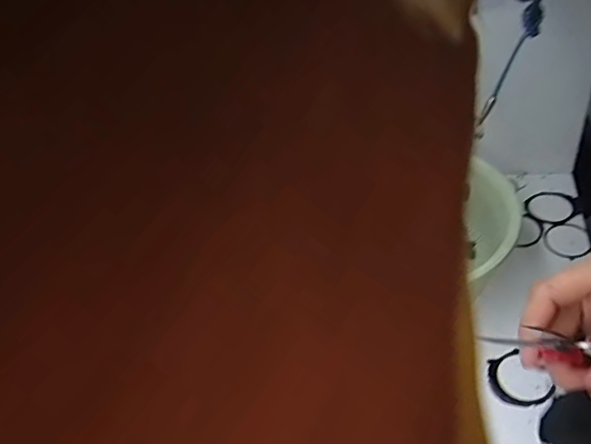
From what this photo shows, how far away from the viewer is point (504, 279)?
17.64 inches

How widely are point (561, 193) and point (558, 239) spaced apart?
0.067 m

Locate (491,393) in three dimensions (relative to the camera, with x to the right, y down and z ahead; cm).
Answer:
(15.1, 13.1, 37.9)

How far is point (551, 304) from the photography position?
0.261 meters

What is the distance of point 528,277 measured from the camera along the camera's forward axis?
44.5 cm

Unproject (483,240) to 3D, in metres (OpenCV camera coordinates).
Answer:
(0.181, 0.018, 0.472)

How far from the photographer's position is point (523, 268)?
44.7 cm

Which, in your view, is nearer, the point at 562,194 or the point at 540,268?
the point at 540,268

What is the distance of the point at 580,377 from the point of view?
26.3 cm

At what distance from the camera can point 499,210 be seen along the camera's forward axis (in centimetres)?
46.0

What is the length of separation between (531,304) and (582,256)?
227 mm

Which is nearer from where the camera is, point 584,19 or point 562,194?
point 584,19

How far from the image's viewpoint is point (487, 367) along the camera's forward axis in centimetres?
39.3

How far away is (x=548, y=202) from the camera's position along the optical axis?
1.648 ft

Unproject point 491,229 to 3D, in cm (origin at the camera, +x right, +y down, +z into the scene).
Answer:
(18.7, 0.7, 46.8)

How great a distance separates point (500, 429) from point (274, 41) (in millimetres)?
361

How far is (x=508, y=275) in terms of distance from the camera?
449 mm

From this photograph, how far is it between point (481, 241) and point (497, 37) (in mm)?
186

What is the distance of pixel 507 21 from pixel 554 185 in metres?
0.191

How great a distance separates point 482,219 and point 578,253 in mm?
93
